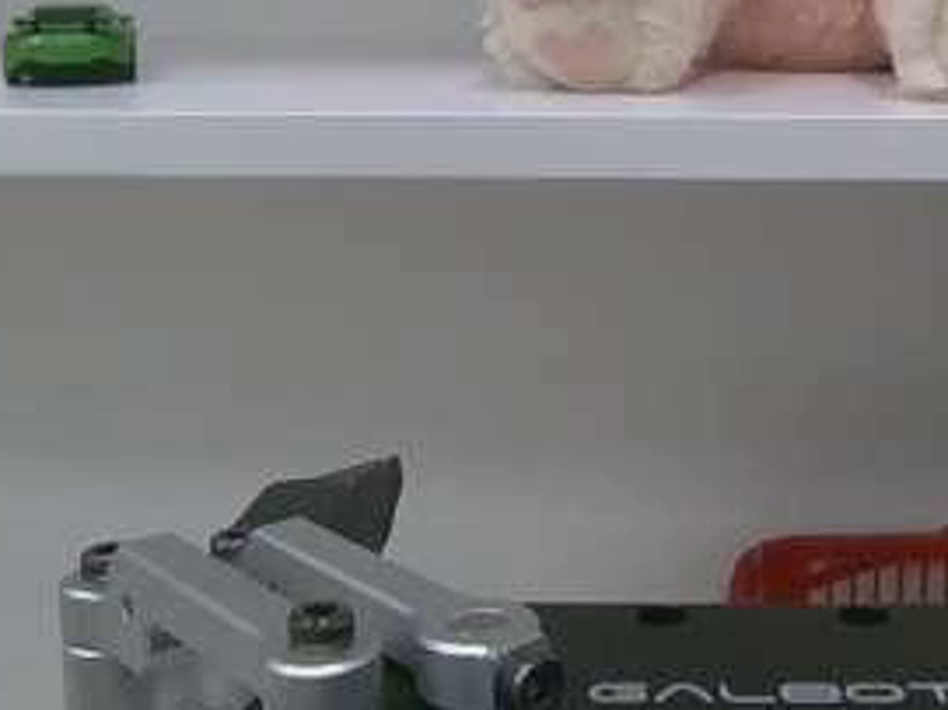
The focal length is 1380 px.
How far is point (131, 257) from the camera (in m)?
0.626
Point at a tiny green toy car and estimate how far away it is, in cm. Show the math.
Pixel: (61, 40)
Edge pixels: (5, 45), (134, 45)
Apparent size = 134 - 5 = 129 px
Real size ~ 3.8 cm
Distance = focal length * real size / apparent size = 1380 * 3.8 / 129 = 40.7 cm
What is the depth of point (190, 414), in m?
0.639
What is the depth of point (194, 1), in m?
0.604
